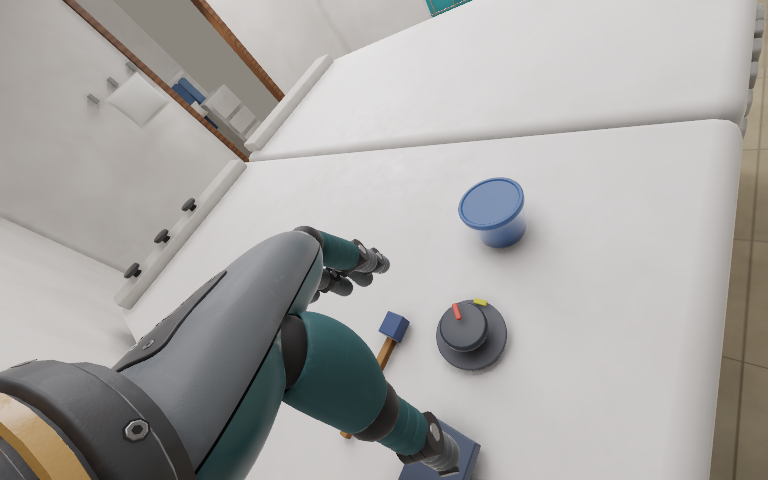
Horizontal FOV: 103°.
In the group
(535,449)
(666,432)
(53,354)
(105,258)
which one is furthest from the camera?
(105,258)

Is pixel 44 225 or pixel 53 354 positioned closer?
pixel 53 354

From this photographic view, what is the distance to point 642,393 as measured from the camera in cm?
32.4

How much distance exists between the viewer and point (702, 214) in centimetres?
38.8

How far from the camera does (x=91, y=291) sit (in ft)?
5.269

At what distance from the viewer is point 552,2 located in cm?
86.6

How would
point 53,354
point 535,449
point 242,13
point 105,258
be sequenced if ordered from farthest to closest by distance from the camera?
point 242,13 > point 105,258 > point 53,354 > point 535,449

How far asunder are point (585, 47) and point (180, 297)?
134.5cm

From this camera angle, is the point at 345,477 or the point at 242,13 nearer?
the point at 345,477

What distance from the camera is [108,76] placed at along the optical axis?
2.475 meters

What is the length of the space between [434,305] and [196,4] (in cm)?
378.5

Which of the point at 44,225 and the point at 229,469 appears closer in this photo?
the point at 229,469

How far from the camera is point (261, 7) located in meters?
3.243

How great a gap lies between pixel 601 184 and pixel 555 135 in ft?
0.515

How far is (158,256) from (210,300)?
1.467 meters

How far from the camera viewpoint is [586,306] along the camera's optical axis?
0.396 metres

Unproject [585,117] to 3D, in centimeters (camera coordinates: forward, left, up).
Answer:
(57.8, -37.7, 22.9)

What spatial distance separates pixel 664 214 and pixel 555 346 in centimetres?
23.0

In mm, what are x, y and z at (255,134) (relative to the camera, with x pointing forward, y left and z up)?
(1547, 643, 528)

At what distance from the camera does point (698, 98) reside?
0.479 metres

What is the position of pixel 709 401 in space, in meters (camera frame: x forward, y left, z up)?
(0.306, -0.323, -0.160)

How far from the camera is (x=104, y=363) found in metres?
0.934

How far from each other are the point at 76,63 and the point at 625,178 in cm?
350.9
